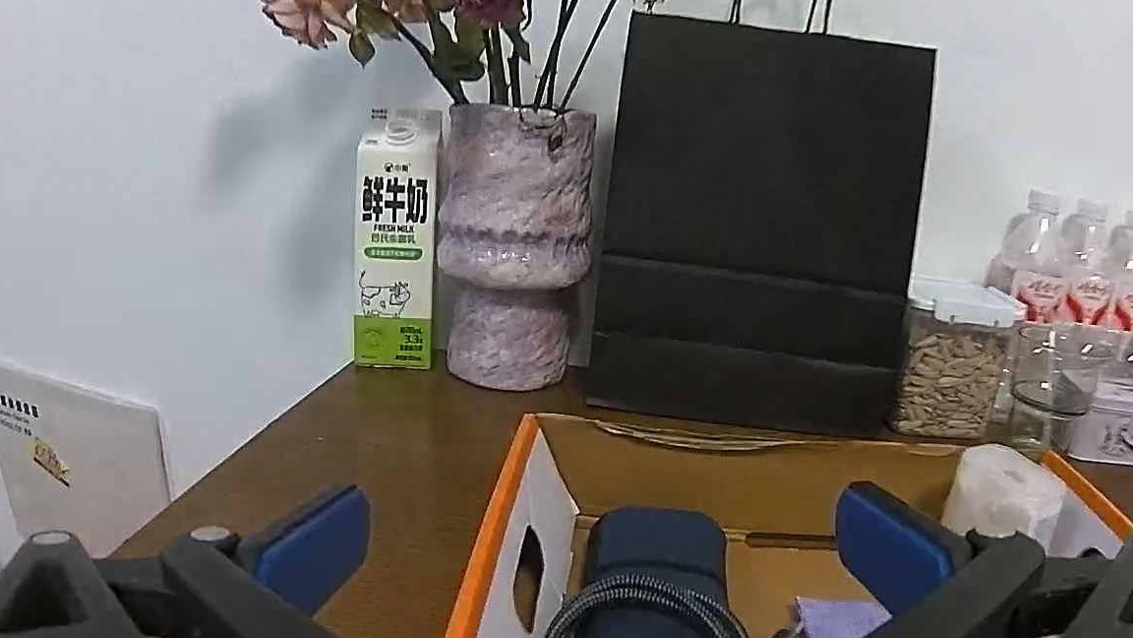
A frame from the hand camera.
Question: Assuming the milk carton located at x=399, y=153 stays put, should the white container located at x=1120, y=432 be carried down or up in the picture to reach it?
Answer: up

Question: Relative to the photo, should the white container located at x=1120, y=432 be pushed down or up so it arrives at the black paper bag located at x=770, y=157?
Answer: up

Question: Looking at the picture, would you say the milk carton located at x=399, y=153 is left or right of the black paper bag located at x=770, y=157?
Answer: left

